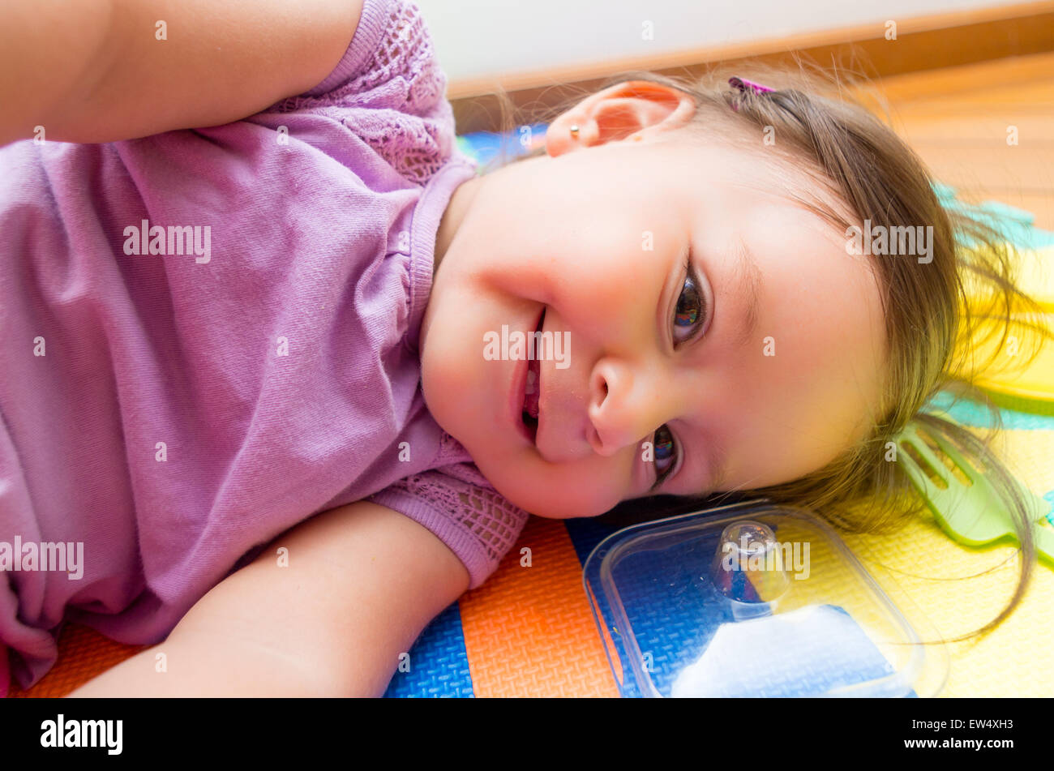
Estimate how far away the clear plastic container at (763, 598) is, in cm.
38.7
